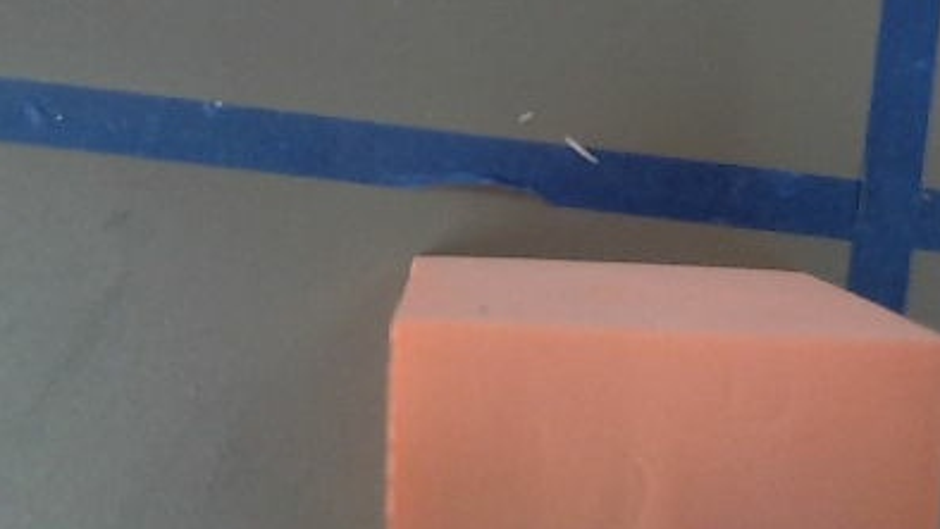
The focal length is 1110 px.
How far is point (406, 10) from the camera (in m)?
0.173
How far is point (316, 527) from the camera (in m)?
0.176
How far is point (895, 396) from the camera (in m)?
0.119
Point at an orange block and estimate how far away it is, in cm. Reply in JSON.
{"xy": [666, 475], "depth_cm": 11.7}
